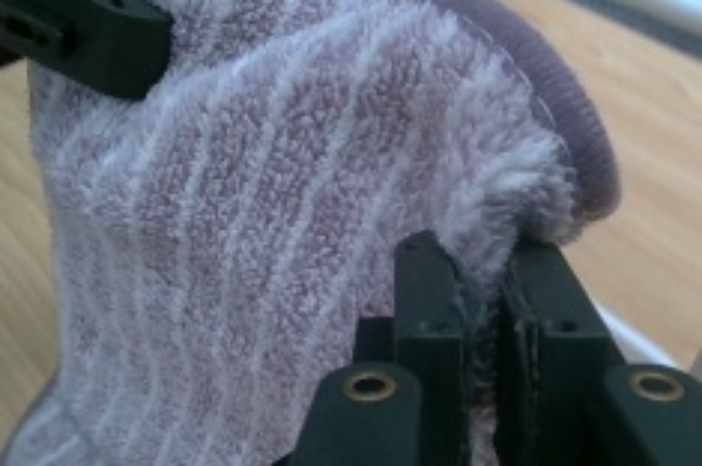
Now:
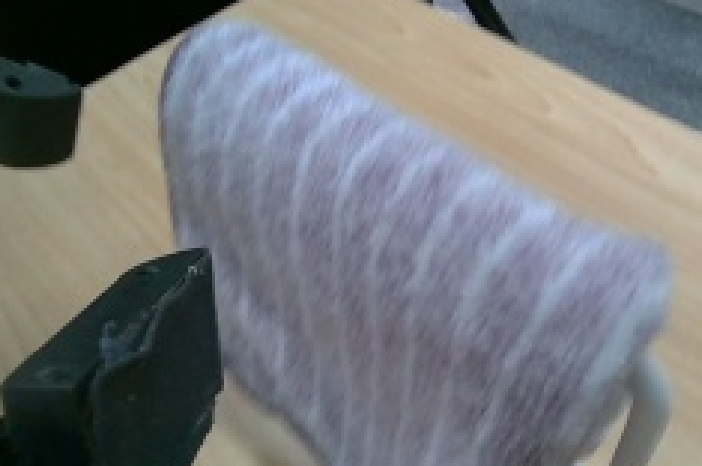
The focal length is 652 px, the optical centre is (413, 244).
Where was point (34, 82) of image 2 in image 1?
moved
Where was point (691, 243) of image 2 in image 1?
out of view
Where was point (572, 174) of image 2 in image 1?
[626, 110]
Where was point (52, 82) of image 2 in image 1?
moved
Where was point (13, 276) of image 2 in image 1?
hidden
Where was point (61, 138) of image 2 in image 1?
moved
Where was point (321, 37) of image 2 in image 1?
out of view
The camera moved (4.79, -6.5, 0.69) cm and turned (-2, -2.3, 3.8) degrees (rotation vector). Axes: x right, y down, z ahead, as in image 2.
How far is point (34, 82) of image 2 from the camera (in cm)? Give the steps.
In image 1: it moved, so can't triangulate
Depth by eye: about 12.4 cm
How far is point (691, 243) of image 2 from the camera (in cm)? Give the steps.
In image 1: out of view, so can't triangulate
Depth by eye: about 35.1 cm
